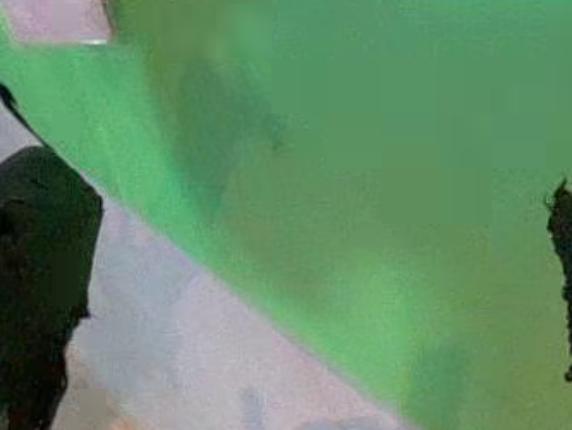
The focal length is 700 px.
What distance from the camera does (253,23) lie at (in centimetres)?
18.5

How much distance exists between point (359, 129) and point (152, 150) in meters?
0.149

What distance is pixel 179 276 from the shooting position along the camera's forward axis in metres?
0.380

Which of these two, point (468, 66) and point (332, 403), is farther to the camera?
point (332, 403)

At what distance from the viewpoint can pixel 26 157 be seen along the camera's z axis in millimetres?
95

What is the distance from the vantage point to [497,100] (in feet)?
0.459

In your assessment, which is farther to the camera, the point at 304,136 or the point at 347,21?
the point at 304,136

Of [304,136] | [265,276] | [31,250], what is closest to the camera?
[31,250]

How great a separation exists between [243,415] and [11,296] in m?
0.388

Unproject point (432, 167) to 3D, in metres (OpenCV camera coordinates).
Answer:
(0.035, -0.012, 0.166)

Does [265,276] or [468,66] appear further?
[265,276]

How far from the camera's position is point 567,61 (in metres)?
0.123

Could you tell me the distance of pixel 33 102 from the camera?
0.419 metres

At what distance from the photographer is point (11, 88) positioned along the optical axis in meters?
0.443

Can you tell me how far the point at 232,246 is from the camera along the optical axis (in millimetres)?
295

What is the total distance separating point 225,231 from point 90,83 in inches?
3.86

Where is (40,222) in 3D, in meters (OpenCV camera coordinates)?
(-0.030, 0.001, 0.084)

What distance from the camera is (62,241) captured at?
88 mm

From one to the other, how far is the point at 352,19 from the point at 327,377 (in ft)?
0.616

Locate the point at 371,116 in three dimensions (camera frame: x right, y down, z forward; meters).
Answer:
(0.021, -0.025, 0.171)

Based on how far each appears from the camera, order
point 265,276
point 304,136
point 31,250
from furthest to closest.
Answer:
point 265,276 > point 304,136 > point 31,250
